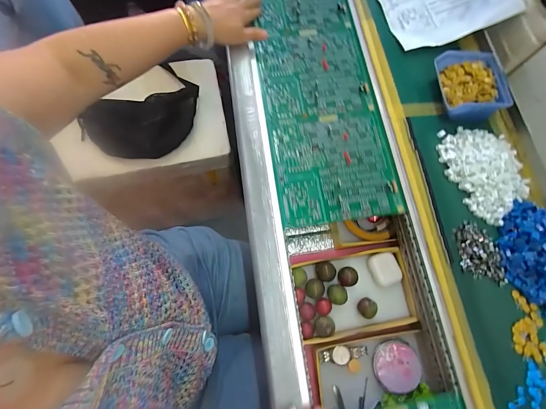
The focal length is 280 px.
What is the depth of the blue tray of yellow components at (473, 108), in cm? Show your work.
Edge pixels: (440, 86), (509, 86)
Real size ≈ 11.0 cm
Apparent size = 509 − 440 = 69 px
Depth = focal length × real size ÷ apparent size = 280 × 11.0 ÷ 69 = 44.6 cm
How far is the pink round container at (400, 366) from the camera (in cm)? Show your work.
Edge pixels: (397, 339), (397, 394)
Real size ≈ 8.3 cm
Apparent size = 394 − 339 = 55 px
Depth = focal length × real size ÷ apparent size = 280 × 8.3 ÷ 55 = 42.3 cm
